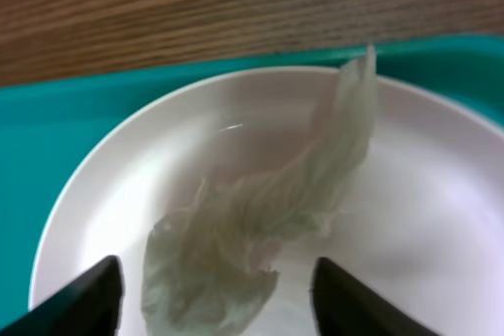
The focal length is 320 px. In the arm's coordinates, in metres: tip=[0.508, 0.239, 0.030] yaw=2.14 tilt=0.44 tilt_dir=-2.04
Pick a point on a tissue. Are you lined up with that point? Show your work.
Tissue: at (247, 226)
Where the gripper would land: (227, 253)
Offset right in the picture ≈ 0.007 m
Offset up in the picture ≈ 0.010 m
Picture right, in the arm's axes = (cos(yaw), sin(yaw)) = (cos(2.14), sin(2.14)) = (-0.539, 0.842)
Picture up, in the arm's axes = (-sin(yaw), cos(yaw)) = (-0.842, -0.539)
Move = offset right · picture right + offset up · picture up = 0.007 · (-0.539, 0.842) + 0.010 · (-0.842, -0.539) = (-0.012, 0.001) m
New position = tip + move = (0.508, 0.239) + (-0.012, 0.001) = (0.496, 0.240) m
Distance to move = √((-0.012)² + 0.001²) = 0.012 m
Lined up (within 0.02 m)? 0.012 < 0.02, so yes
